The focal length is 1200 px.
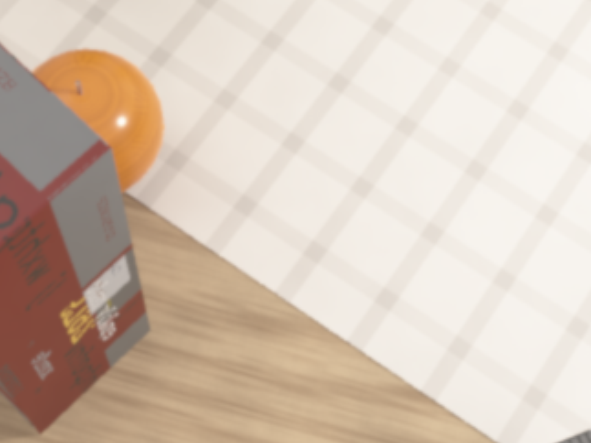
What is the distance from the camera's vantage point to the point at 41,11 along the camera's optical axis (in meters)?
0.629

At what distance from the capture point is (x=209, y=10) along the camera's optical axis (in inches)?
25.00

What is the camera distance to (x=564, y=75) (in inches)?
24.91

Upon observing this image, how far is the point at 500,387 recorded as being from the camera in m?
0.571

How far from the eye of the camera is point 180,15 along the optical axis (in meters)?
0.633

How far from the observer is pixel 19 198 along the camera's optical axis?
1.202ft

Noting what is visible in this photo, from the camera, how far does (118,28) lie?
62.8cm

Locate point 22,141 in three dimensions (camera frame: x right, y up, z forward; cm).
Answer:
(-8.5, 2.5, 37.3)

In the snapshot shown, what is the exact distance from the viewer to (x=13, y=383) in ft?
1.530

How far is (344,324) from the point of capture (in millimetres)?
578
